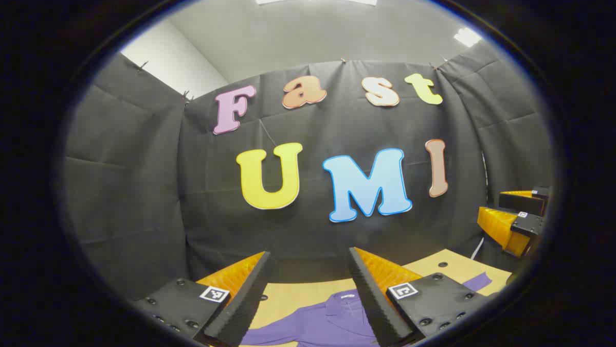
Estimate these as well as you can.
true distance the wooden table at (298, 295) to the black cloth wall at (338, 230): 39.8 centimeters.
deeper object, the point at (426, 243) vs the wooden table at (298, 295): The point at (426, 243).
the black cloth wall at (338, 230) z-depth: 69.5 centimeters.
